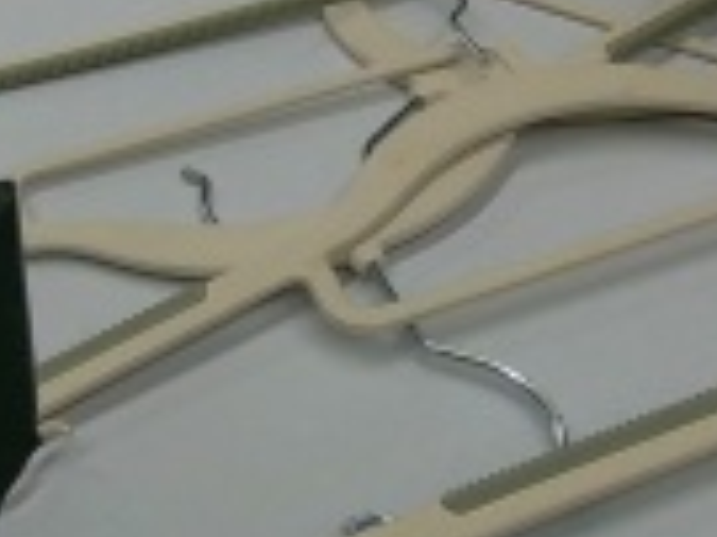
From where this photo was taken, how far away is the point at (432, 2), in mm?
381 mm.
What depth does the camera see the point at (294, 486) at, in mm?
240 mm.
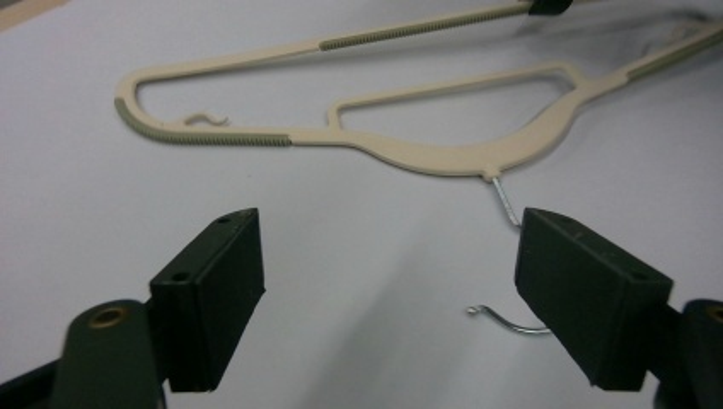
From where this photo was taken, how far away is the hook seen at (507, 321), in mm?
153 mm.
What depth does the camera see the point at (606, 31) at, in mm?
263 mm.
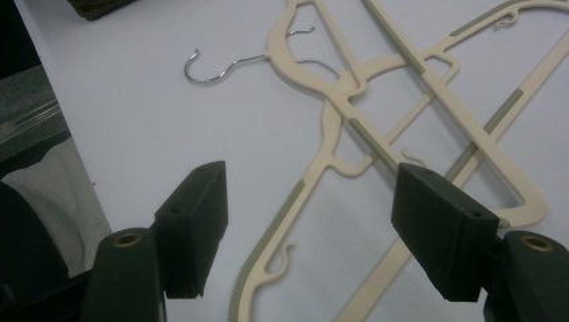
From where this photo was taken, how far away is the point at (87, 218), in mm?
280 mm.
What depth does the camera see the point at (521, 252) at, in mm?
61 mm.
